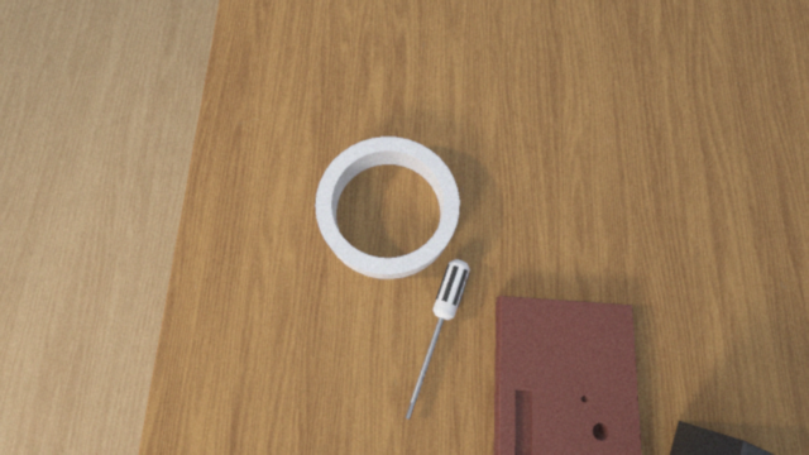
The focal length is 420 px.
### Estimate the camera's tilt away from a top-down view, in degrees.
14

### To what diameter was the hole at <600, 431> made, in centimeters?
1.0

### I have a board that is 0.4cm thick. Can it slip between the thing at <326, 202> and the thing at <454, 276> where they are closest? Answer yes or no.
yes

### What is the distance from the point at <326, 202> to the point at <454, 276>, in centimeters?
9.9

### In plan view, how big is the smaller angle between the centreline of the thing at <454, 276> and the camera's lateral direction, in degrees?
70

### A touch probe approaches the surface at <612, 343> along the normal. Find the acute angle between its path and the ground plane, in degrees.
90

